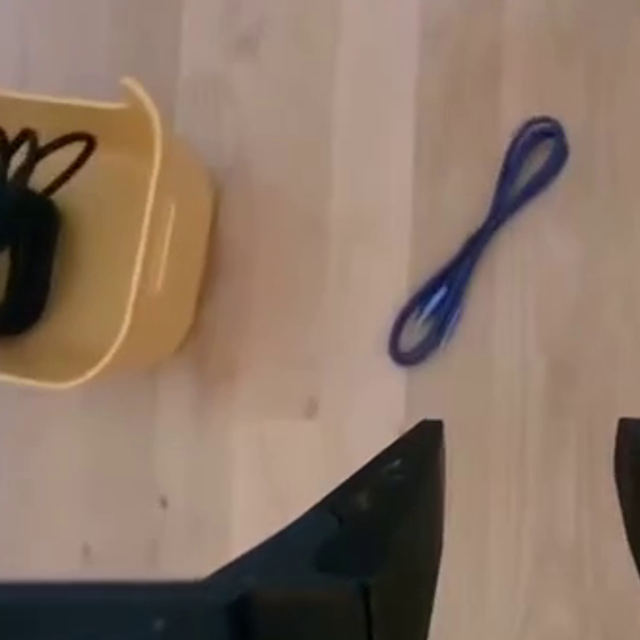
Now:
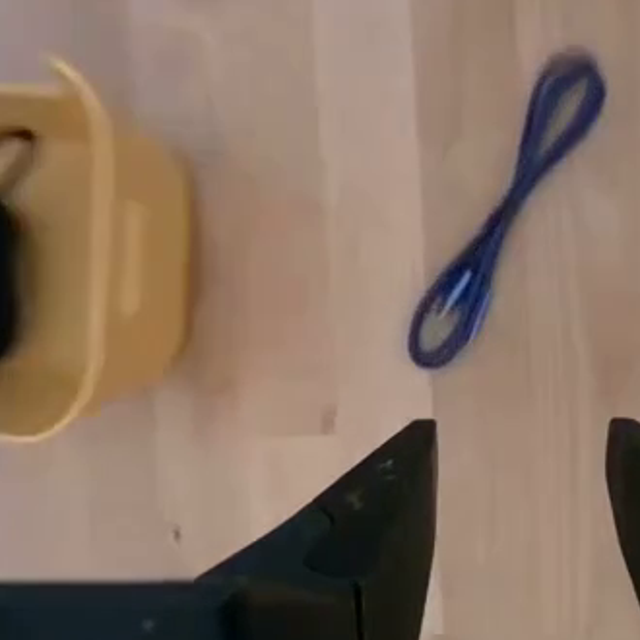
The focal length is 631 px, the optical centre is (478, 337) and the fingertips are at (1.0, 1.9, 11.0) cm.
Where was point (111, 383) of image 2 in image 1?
[129, 351]
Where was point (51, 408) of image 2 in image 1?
[72, 371]
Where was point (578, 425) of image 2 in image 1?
[528, 422]
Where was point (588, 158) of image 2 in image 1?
[551, 202]
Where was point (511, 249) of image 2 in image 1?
[482, 270]
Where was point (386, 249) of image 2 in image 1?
[377, 262]
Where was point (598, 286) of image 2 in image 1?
[553, 305]
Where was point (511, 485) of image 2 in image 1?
[468, 472]
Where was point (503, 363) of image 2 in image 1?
[468, 365]
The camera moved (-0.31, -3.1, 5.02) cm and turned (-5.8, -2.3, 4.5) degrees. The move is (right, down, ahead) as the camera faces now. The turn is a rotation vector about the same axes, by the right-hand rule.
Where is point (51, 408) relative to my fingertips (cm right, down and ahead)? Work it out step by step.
Match in image 1: (72, 371)
Lens distortion: small
With the camera's turn undone = (72, 371) rotated by (5.8, 2.3, -4.5) degrees = (109, 337)
Shift in y = 337 - 408 = -71 px
Pixels from centre = 337 - 337 = 0 px
Depth = (focal length * move down - pixels from centre * move ahead) / shift = (631 * (-3.1) - 0 * 5.02) / (-71) = (-1956.1 - 0) / (-71) = -1956.1 / (-71) = 27.6 cm
Right of the camera ≈ -18.9 cm
Down from the camera ≈ 3.2 cm
Offset = (right, down, depth) - fingertips = (-18.9, 3.2, 27.6) - (1.0, 1.9, 11.0) = (-19.9, 1.3, 16.6) cm
Between the fingers? no
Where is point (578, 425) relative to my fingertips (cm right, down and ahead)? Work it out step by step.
Match in image 1: (528, 422)
Lens distortion: small
With the camera's turn undone = (528, 422) rotated by (5.8, 2.3, -4.5) degrees = (557, 353)
Shift in y = 353 - 425 = -72 px
Pixels from centre = 353 - 337 = 16 px
Depth = (focal length * move down - pixels from centre * move ahead) / shift = (631 * (-3.1) - 16 * 5.02) / (-72) = (-1956.1 - 80.32) / (-72) = -2036.42 / (-72) = 28.3 cm
Right of the camera = (x - centre x) * depth / focal length = (578 - 478) * 28.3 / 631 = 4.5 cm
Down from the camera = (y - centre y) * depth / focal length = (425 - 337) * 28.3 / 631 = 3.9 cm
Offset = (right, down, depth) - fingertips = (4.5, 3.9, 28.3) - (1.0, 1.9, 11.0) = (3.5, 2.0, 17.3) cm
Between the fingers? no
